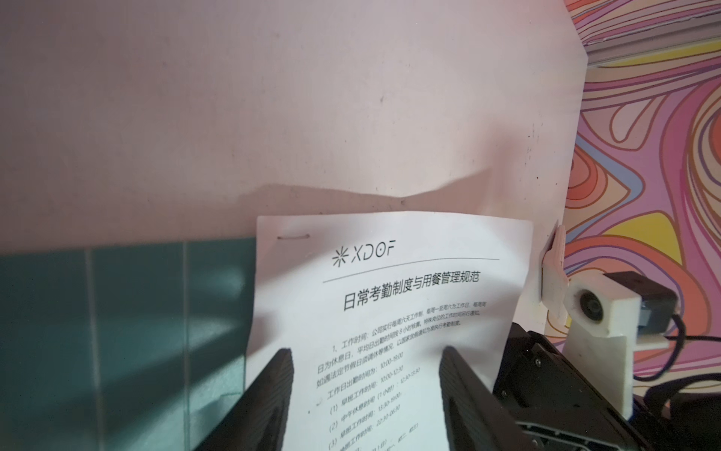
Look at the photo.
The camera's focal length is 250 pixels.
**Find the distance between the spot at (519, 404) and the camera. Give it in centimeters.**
21.3 centimeters

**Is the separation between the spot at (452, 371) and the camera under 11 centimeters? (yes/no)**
Yes

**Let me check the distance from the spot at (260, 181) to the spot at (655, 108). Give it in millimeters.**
728 millimeters

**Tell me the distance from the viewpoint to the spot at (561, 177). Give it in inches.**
18.2 inches

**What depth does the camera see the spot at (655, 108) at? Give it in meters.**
0.474 meters

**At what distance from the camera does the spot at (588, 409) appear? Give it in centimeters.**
16.2 centimeters

